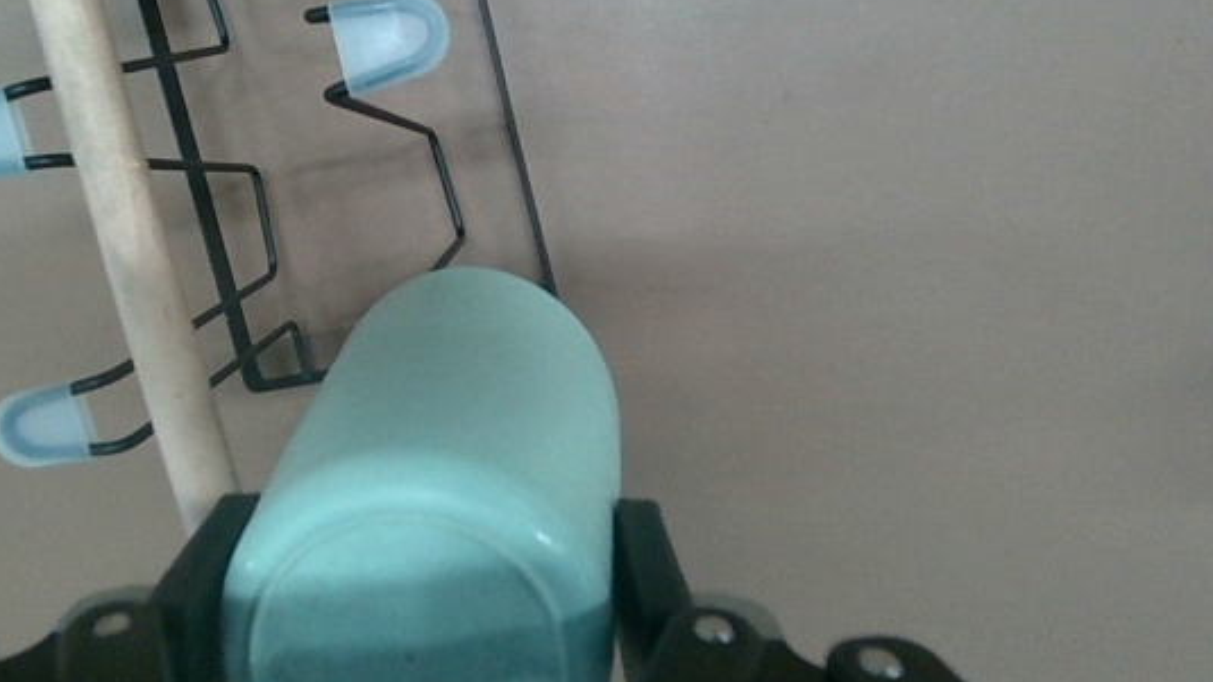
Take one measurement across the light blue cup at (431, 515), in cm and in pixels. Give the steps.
True span: about 5.3 cm
Opposite edges: (255, 515), (611, 515)
Span in pixels = 611 - 255 = 356 px
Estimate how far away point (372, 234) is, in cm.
35.4
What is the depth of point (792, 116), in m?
0.329
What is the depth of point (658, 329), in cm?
34.8
